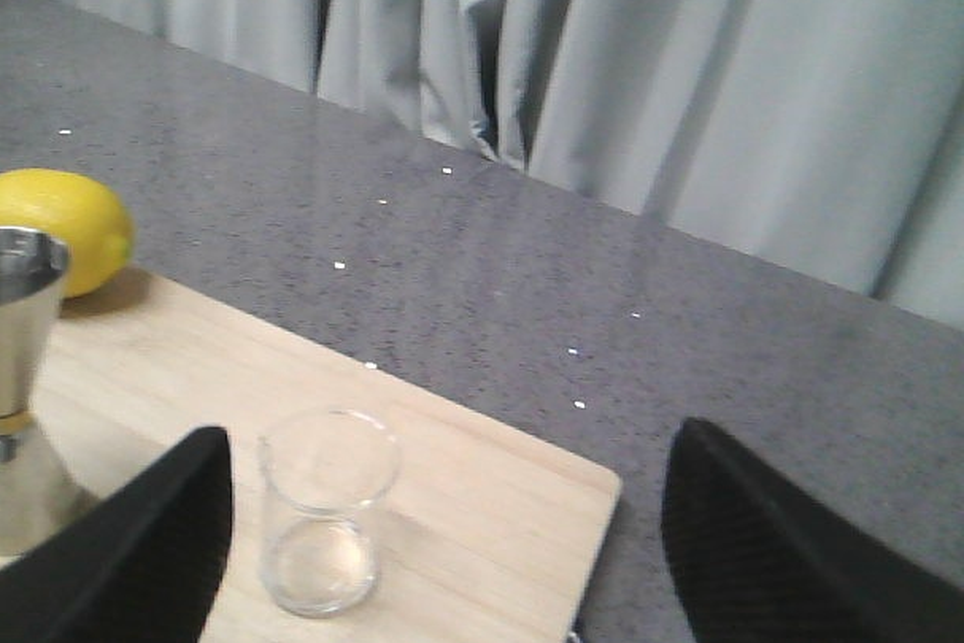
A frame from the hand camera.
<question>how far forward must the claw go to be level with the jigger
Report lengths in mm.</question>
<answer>144mm along the approach axis.</answer>
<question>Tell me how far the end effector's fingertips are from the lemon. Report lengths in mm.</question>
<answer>About 329mm straight-line.</answer>
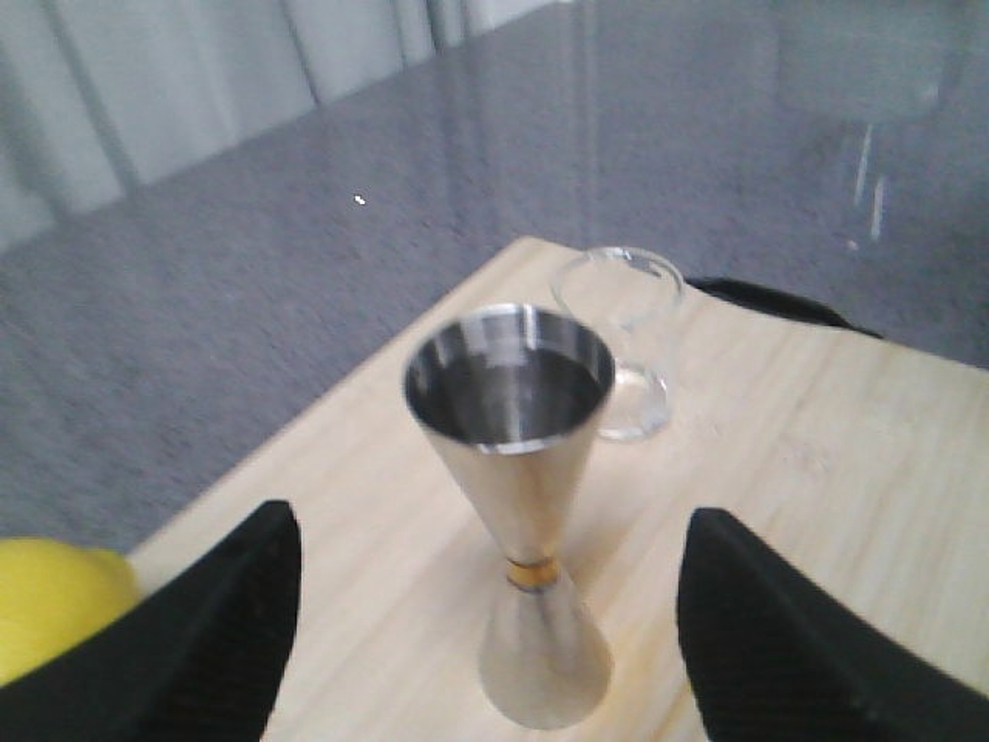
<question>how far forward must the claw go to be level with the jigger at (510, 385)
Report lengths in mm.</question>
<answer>68mm along the approach axis.</answer>
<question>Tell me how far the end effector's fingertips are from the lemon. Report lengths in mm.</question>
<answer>About 154mm straight-line.</answer>
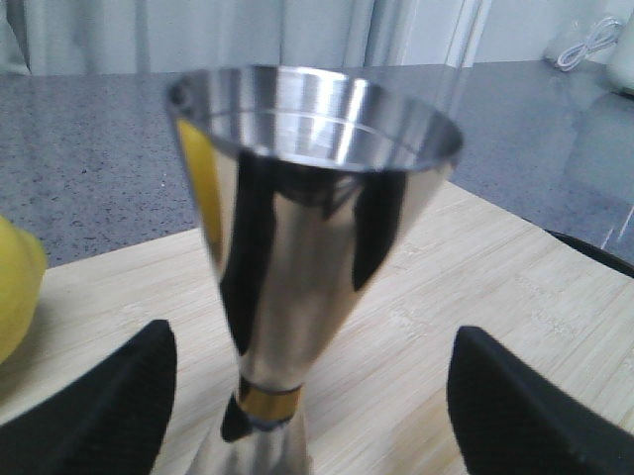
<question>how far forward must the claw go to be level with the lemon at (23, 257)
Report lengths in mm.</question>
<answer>32mm along the approach axis.</answer>
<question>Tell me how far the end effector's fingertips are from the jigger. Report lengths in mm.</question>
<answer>About 70mm straight-line.</answer>
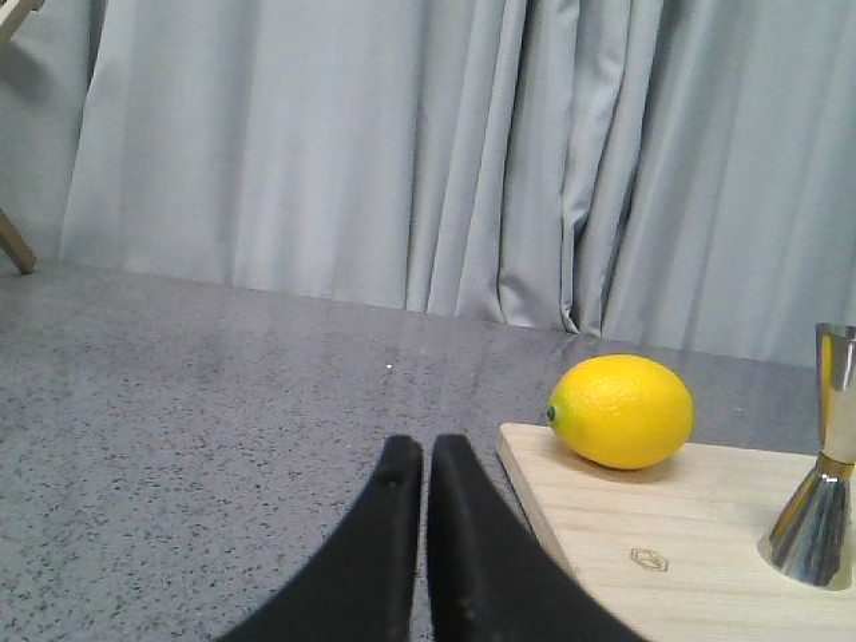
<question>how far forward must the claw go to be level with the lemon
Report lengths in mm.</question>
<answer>218mm along the approach axis.</answer>
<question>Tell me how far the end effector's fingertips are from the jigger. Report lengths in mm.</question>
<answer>About 273mm straight-line.</answer>
